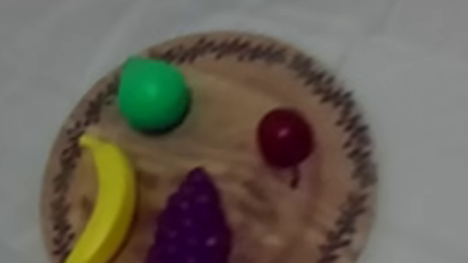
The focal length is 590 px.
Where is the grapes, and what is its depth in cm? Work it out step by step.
Pixel: (187, 236)
Opposite edges: (156, 227), (229, 248)
Size in pixels = sqrt((229 - 156)^2 + (248 - 227)^2) = 76 px
Real size ≈ 5.9 cm
Distance from the camera = focal length * real size / size in pixels = 590 * 5.9 / 76 = 45.8 cm
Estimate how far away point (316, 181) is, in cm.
48.8
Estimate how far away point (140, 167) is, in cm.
53.8
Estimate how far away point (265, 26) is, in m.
0.574
